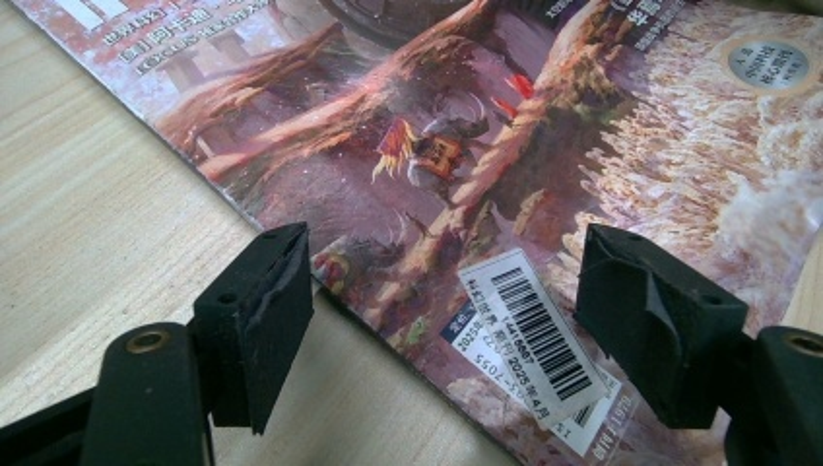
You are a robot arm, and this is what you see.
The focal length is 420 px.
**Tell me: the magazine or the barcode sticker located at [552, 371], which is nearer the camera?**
The barcode sticker.

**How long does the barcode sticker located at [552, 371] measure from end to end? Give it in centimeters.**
Approx. 4.1 centimetres.

